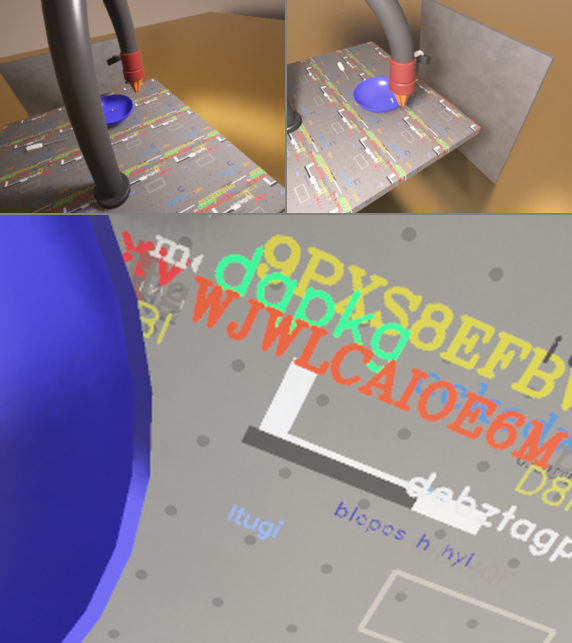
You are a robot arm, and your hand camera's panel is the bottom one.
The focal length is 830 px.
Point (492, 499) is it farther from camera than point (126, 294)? Yes
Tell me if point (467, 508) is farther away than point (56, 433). Yes
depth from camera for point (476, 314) About 18.0 centimeters
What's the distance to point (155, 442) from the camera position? About 19.4 centimeters
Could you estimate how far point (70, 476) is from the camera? About 17.1 centimeters
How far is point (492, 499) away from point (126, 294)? About 11.1 centimeters
